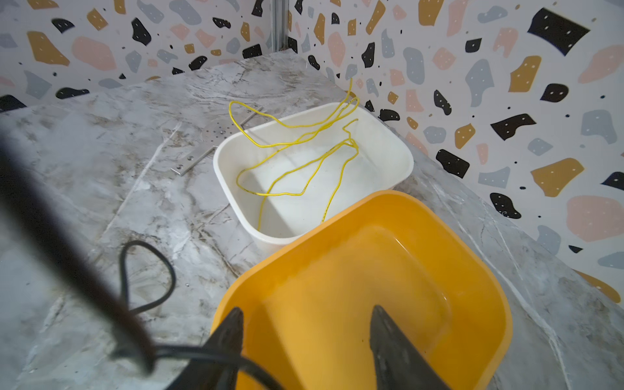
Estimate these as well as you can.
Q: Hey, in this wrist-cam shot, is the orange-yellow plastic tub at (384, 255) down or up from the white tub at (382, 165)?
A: down
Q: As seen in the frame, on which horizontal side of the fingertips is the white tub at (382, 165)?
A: right
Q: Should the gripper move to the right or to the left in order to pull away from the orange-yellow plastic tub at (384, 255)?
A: left
